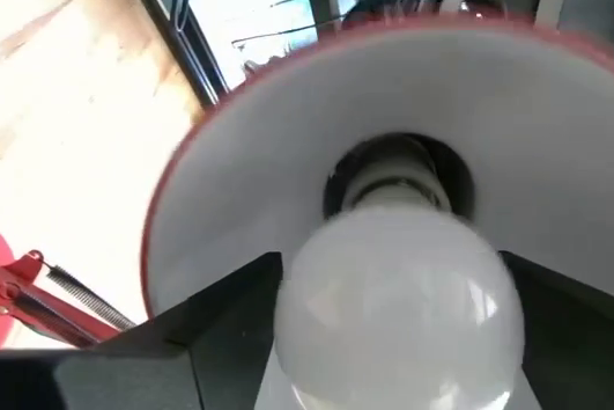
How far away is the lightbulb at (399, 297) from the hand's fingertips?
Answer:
~1.4 inches
